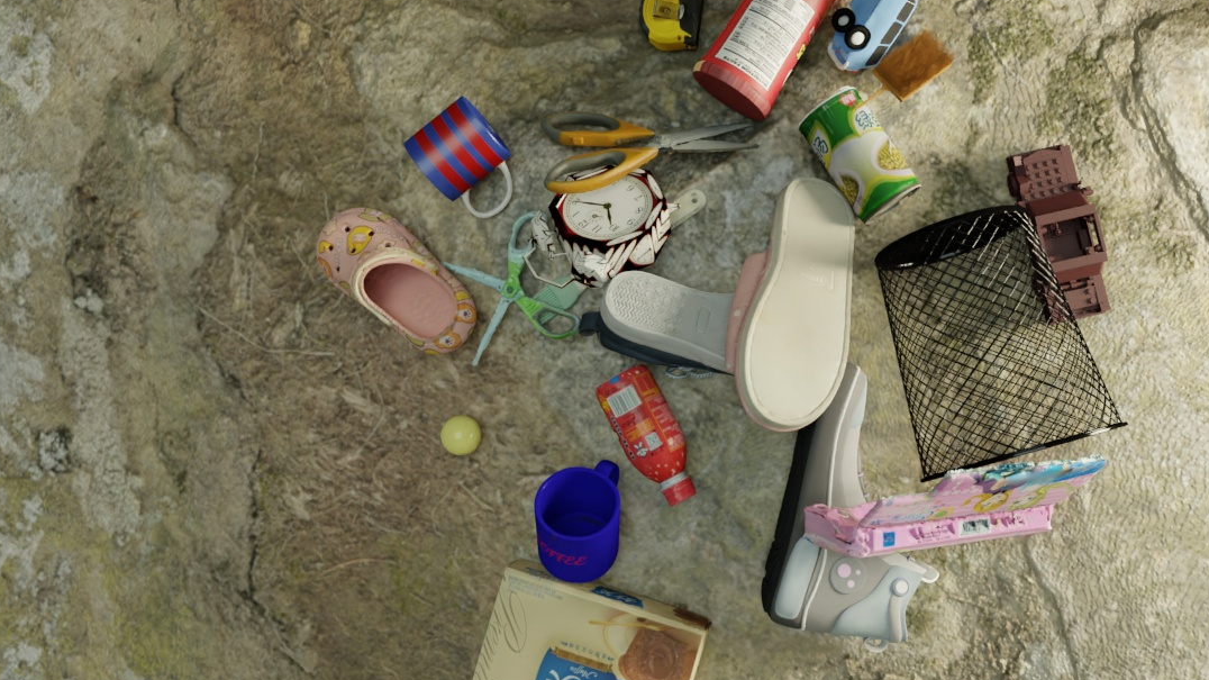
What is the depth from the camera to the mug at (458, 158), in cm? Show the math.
Opposite edges: (431, 119), (504, 209)
True span across the view ~ 11.7 cm
Span in the image = sqrt((504 - 431)**2 + (209 - 119)**2) = 116 px
Focal length ~ 1030 px
Depth = focal length * true span / span in the image = 1030 * 11.7 / 116 = 103.9 cm
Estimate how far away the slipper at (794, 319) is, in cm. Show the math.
Opposite edges: (829, 183), (773, 431)
True span across the view ~ 23.9 cm
Span in the image = sqrt((829 - 773)**2 + (431 - 183)**2) = 254 px
Depth = focal length * true span / span in the image = 1030 * 23.9 / 254 = 96.9 cm
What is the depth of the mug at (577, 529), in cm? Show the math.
Opposite edges: (577, 466), (577, 582)
True span across the view ~ 11.2 cm
Span in the image = 582 - 466 = 116 px
Depth = focal length * true span / span in the image = 1030 * 11.2 / 116 = 99.4 cm
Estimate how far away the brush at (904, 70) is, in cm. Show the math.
Opposite edges: (865, 101), (942, 43)
True span across the view ~ 9.3 cm
Span in the image = sqrt((942 - 865)**2 + (101 - 43)**2) = 96 px
Depth = focal length * true span / span in the image = 1030 * 9.3 / 96 = 99.8 cm
